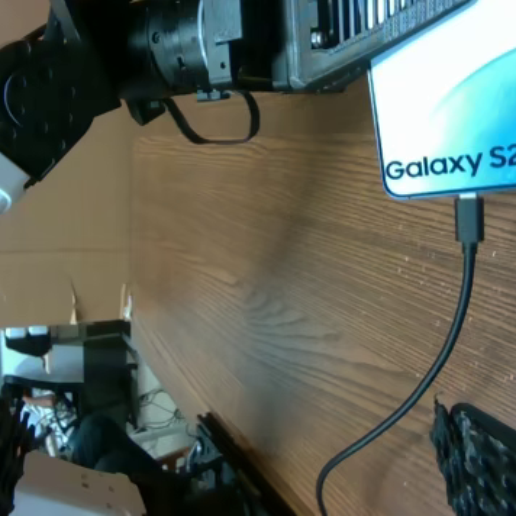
Measured along the approach axis, the fingertips are short of the phone seen at (468, 87) by 137 millimetres.
To be level with the plugged connector seen at (471, 218), the gripper must still advance 129 millimetres.
In the photo, the phone seen at (468, 87) is found to the right of the gripper.
